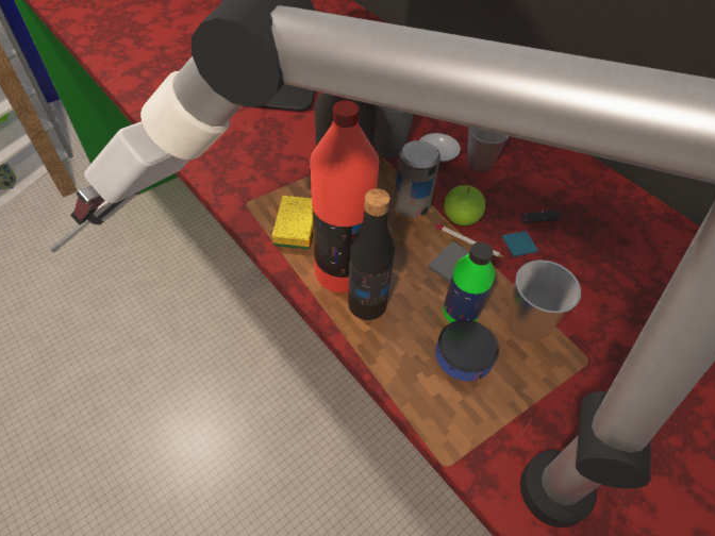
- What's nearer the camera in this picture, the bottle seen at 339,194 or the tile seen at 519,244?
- the bottle
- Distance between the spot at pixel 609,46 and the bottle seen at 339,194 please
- 70.2 cm
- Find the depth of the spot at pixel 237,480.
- 147.8 cm
